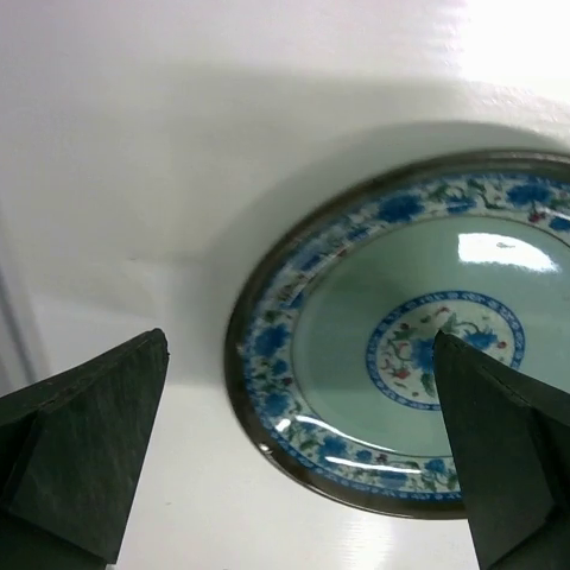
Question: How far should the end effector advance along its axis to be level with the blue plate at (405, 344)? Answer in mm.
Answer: 6 millimeters forward.

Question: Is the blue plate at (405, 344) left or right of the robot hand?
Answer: From what I can see, right.

